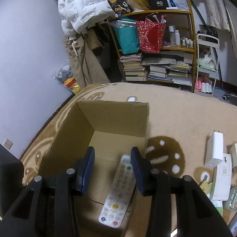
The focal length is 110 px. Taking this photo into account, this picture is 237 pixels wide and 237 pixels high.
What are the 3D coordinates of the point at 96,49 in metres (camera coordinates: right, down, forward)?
(-0.197, -0.652, 0.901)

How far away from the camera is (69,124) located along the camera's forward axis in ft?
0.648

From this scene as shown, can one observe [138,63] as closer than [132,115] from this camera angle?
No

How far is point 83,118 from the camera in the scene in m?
0.241

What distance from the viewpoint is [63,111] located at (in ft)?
1.486

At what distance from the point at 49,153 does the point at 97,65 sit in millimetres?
978

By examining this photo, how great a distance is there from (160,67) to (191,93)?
660 millimetres

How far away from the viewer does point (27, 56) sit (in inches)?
26.50

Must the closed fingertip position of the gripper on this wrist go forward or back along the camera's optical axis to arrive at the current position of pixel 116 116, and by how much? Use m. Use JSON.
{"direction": "forward", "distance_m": 0.090}

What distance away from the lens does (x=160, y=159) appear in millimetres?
211

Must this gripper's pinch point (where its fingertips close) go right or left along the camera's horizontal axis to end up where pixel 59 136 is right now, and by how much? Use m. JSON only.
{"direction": "left", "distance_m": 0.095}

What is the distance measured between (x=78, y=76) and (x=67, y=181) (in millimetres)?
1073

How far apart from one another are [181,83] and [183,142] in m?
0.853

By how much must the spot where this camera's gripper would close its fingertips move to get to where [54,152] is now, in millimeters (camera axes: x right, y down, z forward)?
(-102, 18, 33)

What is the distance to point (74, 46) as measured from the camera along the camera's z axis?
2.506 feet

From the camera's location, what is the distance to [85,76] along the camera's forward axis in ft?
3.321

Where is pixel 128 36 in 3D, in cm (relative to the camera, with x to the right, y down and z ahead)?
(8.6, -62.6, 68.5)

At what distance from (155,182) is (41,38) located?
52.12 inches

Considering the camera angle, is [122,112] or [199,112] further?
[199,112]

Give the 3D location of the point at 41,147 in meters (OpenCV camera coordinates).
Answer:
(-0.278, 0.106, 0.330)

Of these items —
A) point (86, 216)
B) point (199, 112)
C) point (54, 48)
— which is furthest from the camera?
point (54, 48)

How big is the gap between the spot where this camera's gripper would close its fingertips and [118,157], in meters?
0.114

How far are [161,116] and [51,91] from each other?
1.130 metres

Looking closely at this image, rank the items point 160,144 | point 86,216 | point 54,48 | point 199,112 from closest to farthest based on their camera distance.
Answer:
point 86,216 < point 160,144 < point 199,112 < point 54,48

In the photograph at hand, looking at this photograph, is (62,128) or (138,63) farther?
(138,63)

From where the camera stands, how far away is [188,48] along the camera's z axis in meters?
0.630

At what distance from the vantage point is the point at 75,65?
0.912m
